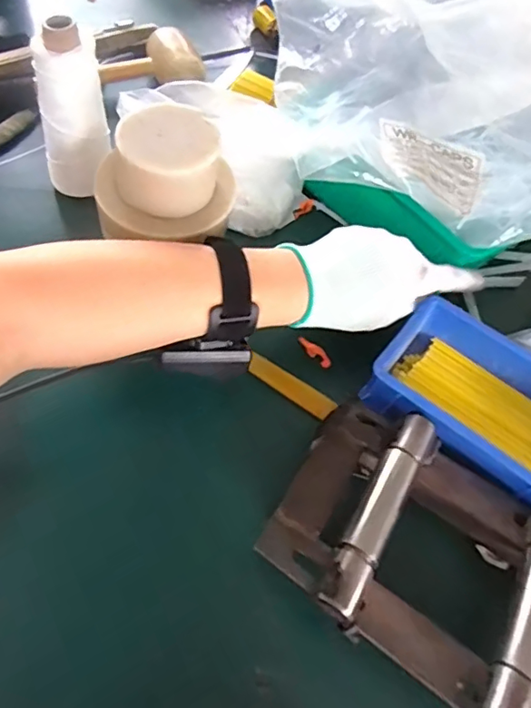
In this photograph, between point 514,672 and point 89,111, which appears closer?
point 514,672

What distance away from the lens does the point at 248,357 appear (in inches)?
16.31

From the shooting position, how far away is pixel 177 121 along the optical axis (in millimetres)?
365

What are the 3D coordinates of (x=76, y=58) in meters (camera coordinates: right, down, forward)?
(-0.154, -0.243, 0.386)

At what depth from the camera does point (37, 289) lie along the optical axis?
0.29 metres

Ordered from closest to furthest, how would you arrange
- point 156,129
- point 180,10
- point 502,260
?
1. point 156,129
2. point 502,260
3. point 180,10

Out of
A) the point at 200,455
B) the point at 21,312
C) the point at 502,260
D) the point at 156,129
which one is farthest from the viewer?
the point at 502,260

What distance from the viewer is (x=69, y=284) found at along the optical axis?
0.30m

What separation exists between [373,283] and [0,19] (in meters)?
0.68

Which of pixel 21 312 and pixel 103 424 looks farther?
pixel 103 424

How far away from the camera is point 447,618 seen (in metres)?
0.42

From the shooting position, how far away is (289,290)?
38.5cm

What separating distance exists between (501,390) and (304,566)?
218 mm

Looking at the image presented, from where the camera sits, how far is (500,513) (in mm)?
405

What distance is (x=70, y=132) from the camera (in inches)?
17.28

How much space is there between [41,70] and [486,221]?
40.0cm

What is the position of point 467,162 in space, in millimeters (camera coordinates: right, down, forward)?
(148, -148, 415)

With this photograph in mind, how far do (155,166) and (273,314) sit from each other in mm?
135

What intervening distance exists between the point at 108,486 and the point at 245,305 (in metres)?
0.16

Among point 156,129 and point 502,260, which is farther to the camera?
point 502,260

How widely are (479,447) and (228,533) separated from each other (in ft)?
0.59

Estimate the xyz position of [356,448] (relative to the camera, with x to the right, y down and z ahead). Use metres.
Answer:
(0.059, 0.062, 0.412)

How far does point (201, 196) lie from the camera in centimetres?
39.2
